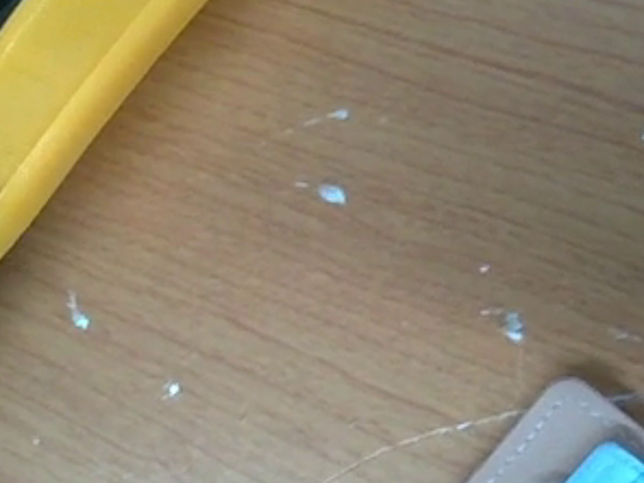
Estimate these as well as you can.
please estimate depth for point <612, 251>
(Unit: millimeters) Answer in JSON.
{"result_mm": 173}
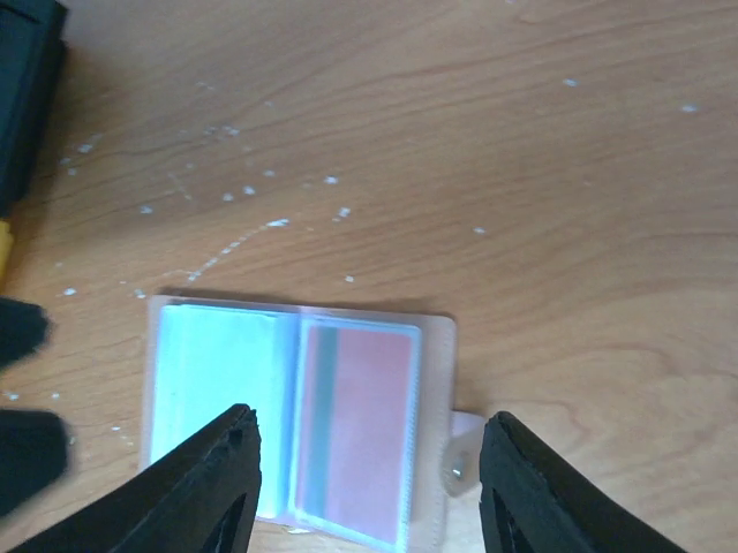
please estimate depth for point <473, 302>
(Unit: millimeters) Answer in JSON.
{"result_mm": 201}
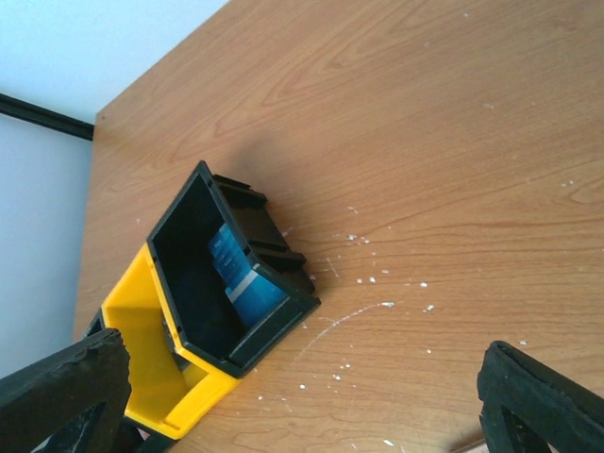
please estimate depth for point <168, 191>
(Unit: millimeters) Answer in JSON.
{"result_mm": 552}
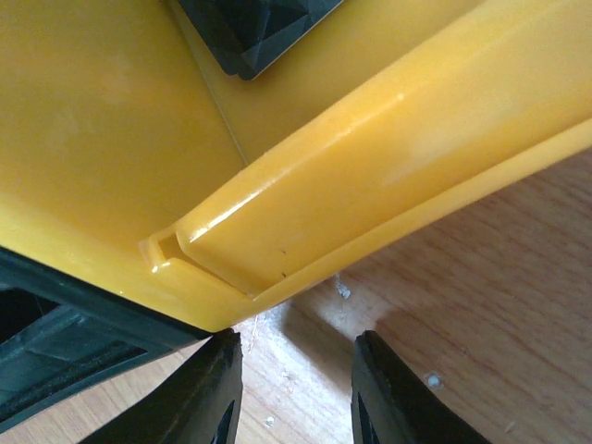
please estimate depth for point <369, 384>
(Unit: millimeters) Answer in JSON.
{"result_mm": 77}
